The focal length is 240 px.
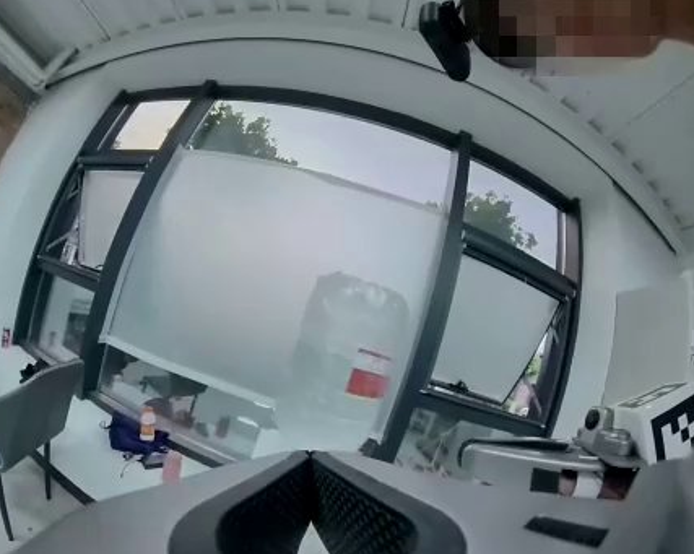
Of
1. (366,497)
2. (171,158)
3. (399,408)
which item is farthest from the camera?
(171,158)

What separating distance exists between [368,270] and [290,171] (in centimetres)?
69.3

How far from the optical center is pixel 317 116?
1461mm

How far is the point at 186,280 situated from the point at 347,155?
3.672ft

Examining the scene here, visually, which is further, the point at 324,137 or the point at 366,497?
the point at 324,137

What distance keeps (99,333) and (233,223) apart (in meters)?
0.999

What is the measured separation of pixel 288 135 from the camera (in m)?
1.405

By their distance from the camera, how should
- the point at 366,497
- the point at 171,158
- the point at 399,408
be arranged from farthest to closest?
the point at 171,158 → the point at 399,408 → the point at 366,497

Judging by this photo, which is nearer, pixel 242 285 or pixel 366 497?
pixel 366 497

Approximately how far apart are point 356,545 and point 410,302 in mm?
1179

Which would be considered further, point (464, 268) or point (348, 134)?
point (348, 134)

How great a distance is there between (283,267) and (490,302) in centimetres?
112.2

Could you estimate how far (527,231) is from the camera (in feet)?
4.703

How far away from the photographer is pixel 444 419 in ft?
3.690

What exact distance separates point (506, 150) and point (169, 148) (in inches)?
80.09

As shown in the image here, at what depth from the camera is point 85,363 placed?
843 mm

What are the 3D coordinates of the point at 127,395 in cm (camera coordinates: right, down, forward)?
(-123.8, 62.1, 94.7)

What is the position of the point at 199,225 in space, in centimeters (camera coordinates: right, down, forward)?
(-78.3, -31.0, 120.0)

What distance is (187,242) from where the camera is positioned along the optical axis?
1.170m

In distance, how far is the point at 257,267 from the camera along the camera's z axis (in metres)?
1.168

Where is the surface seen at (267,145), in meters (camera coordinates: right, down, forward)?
(-0.447, -0.800, 1.377)

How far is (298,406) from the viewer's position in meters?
0.464

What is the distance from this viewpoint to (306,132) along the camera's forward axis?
1419 millimetres
